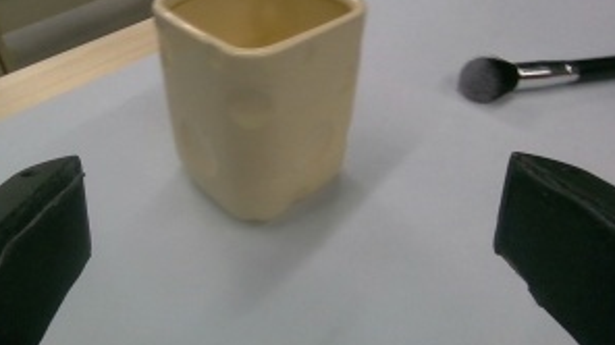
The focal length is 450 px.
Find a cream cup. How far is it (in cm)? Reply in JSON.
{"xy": [258, 86], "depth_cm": 18.3}
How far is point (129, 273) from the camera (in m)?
0.227
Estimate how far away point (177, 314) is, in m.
0.210
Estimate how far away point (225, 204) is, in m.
0.244
